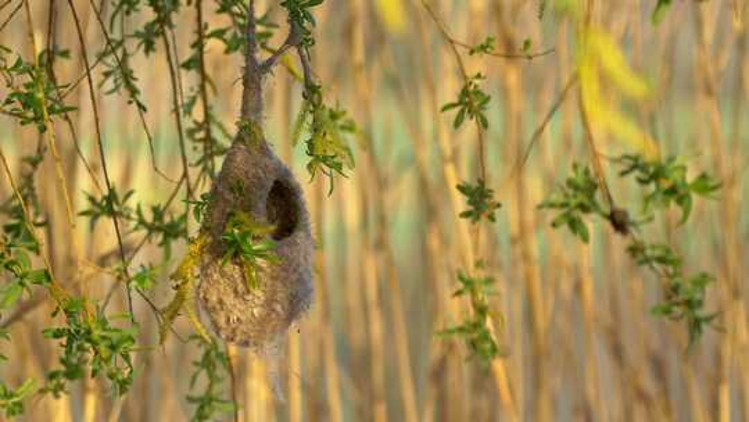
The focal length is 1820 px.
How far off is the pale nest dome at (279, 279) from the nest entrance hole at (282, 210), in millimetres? The nest entrance hole at (282, 210) and the pale nest dome at (279, 279) are 78 mm apart.
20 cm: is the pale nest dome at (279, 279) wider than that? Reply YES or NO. NO
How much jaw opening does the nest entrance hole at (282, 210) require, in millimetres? To grasp the nest entrance hole at (282, 210), the gripper must open about 27 mm.
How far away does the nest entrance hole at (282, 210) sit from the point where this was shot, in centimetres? In camera coordinates, the nest entrance hole at (282, 210) has a depth of 146.4 cm.
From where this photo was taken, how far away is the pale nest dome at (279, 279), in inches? The camera sees the pale nest dome at (279, 279) at a depth of 55.4 in.
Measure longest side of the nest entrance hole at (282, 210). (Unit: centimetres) The longest visible dimension of the nest entrance hole at (282, 210) is 4.6 cm.
